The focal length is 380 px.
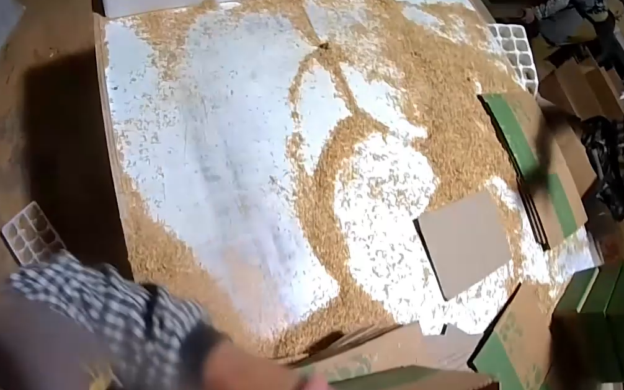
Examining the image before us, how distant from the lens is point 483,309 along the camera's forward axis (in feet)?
2.45

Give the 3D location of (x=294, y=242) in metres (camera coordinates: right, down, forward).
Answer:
(-0.031, 0.083, 0.660)

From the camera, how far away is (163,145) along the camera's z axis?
64.1 cm

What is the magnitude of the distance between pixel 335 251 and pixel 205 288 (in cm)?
23.9

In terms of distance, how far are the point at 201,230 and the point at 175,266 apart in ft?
0.25

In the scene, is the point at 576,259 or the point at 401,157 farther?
the point at 576,259

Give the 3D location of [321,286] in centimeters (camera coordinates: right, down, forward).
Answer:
(1.9, 15.9, 65.2)

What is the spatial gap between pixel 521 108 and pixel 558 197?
276mm

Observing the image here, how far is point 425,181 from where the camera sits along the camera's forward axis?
80.0cm

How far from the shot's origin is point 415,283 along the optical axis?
711 millimetres

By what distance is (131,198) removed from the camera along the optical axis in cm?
58.6

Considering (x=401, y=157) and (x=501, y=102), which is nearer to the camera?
(x=401, y=157)

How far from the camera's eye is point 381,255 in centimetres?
70.8

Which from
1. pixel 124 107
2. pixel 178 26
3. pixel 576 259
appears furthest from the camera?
pixel 576 259

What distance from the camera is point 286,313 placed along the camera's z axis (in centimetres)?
61.4

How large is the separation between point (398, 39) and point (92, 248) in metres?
1.11

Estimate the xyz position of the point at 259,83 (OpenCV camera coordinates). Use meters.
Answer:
(-0.104, -0.230, 0.752)

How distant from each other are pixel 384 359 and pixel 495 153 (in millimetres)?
632

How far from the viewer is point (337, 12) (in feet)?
2.94

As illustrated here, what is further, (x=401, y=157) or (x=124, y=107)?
(x=401, y=157)

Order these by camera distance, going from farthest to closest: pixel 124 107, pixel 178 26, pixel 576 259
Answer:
pixel 576 259 → pixel 178 26 → pixel 124 107

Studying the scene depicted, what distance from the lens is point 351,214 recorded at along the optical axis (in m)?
0.72

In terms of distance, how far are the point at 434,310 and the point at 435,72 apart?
57.5 cm
